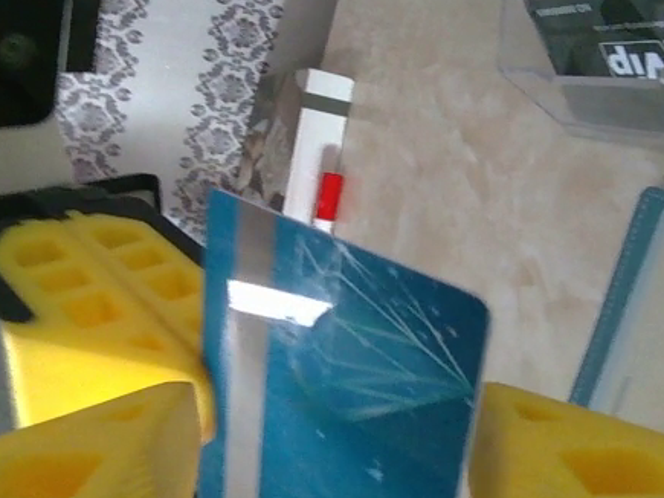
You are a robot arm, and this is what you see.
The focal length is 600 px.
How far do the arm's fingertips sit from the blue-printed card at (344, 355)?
I'd put it at 1.3 cm.
